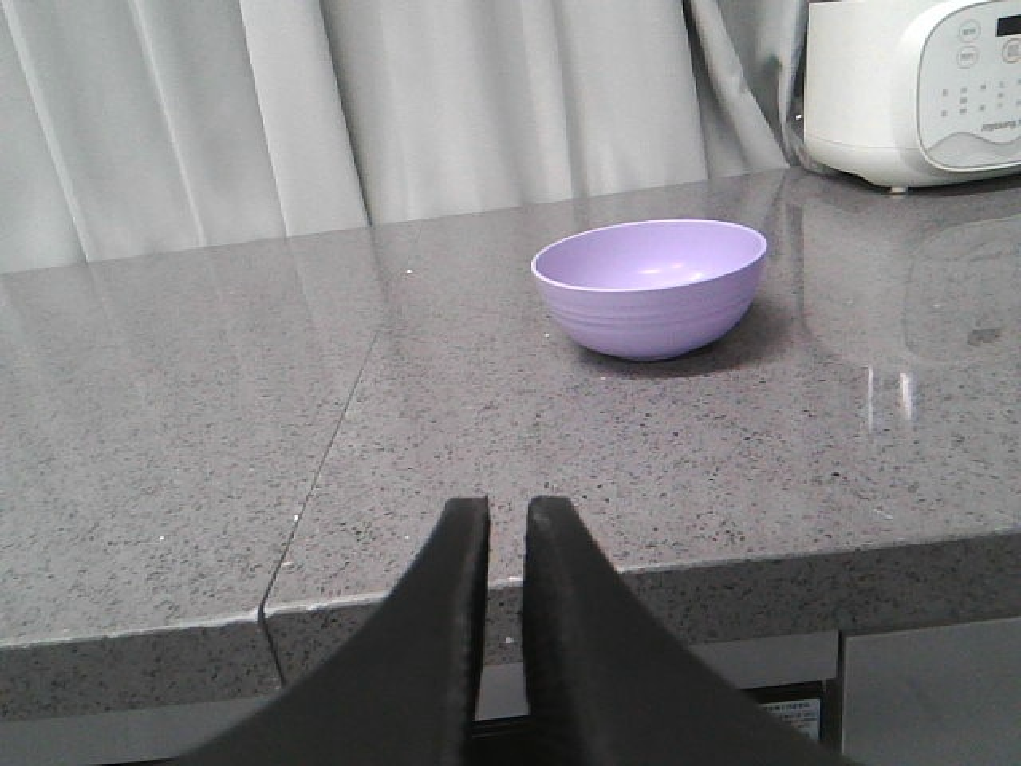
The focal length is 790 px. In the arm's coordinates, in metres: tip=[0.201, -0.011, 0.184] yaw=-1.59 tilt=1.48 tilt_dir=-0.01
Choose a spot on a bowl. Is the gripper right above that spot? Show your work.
Bowl: pixel (643, 291)
Going straight down, the gripper lands at: (508, 555)
Offset right in the picture ≈ 0.065 m
Offset up in the picture ≈ 0.277 m
Picture right, in the arm's axes = (cos(yaw), sin(yaw)) = (cos(-1.59), sin(-1.59)) = (-0.019, -1.000)
Picture up, in the arm's axes = (-sin(yaw), cos(yaw)) = (1.000, -0.019)
Move = offset right × picture right + offset up × picture up = 0.065 × (-0.019, -1.000) + 0.277 × (1.000, -0.019) = (0.276, -0.070) m
Goal = tip + move = (0.201, -0.011) + (0.276, -0.070) = (0.477, -0.081) m
Length of the move = √(0.276² + (-0.070)²) = 0.285 m
Lined up (within 0.02 m)? 0.285 ≥ 0.02, so no
